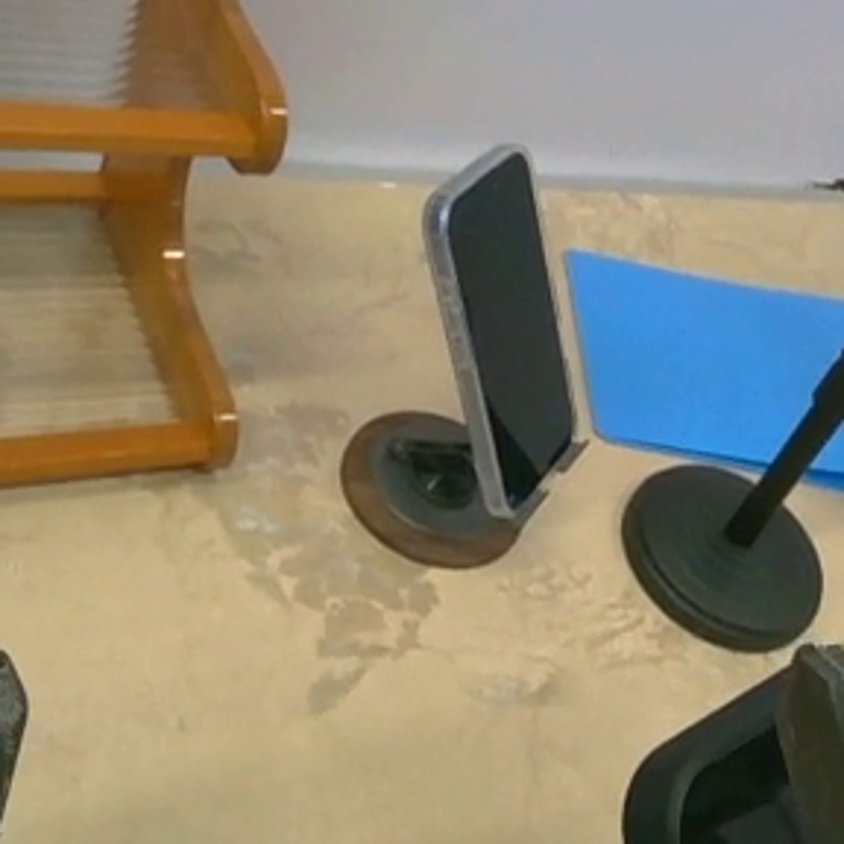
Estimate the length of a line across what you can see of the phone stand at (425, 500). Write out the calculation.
Real size ≈ 8.6 cm
Edge pixels: (380, 418), (462, 567)
Apparent size = √((462 - 380)² + (567 - 418)²) = 170 px
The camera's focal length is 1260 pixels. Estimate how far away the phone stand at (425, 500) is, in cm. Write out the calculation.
Depth = focal length · real size / apparent size = 1260 · 8.6 / 170 = 63.7 cm
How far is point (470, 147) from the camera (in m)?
0.812
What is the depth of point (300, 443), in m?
0.604
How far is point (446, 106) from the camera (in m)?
0.774
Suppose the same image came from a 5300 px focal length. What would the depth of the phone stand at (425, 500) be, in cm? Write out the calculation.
Depth = focal length · real size / apparent size = 5300 · 8.6 / 170 = 268.1 cm
